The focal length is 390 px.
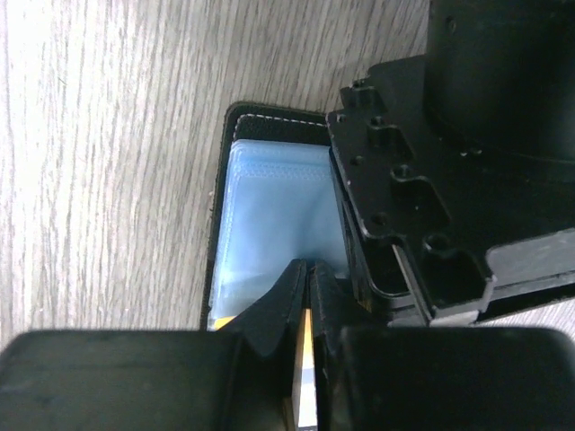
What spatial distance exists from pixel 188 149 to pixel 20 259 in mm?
66

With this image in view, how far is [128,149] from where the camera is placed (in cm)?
12.4

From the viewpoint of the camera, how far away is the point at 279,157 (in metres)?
0.124

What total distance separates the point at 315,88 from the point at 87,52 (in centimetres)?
6.7

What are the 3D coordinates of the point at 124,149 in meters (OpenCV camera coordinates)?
(-0.050, -0.020, 0.124)

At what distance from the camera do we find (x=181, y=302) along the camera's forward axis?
152mm

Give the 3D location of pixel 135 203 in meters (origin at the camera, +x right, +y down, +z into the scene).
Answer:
(-0.050, -0.004, 0.132)

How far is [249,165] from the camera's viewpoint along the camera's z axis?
0.124 m

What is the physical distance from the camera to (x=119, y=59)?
0.113 m

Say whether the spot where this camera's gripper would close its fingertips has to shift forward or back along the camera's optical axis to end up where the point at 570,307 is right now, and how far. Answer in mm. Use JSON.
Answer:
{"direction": "forward", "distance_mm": 61}

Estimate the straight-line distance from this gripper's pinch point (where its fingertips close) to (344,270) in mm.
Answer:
15

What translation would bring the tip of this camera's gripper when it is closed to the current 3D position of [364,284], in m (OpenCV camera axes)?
(0.011, -0.004, -0.060)

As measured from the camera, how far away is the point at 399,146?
0.303 ft

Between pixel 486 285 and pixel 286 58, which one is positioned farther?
pixel 286 58

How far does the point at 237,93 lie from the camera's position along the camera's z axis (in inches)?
4.87

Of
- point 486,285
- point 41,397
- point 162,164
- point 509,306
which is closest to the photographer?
point 41,397

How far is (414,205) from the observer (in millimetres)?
80

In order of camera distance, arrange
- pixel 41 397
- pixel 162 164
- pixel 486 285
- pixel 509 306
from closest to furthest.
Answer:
pixel 41 397
pixel 486 285
pixel 509 306
pixel 162 164

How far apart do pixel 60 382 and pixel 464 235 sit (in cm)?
6.2

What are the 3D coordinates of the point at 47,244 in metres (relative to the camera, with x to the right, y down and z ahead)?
(-0.078, 0.010, 0.132)

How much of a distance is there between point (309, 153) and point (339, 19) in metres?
0.043

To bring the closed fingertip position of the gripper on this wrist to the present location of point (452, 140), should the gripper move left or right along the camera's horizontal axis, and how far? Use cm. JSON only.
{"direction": "right", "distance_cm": 2.9}

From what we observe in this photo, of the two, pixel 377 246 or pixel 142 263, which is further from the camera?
pixel 142 263

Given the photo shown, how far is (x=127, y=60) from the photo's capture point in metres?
0.114

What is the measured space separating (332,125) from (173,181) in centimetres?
5.7
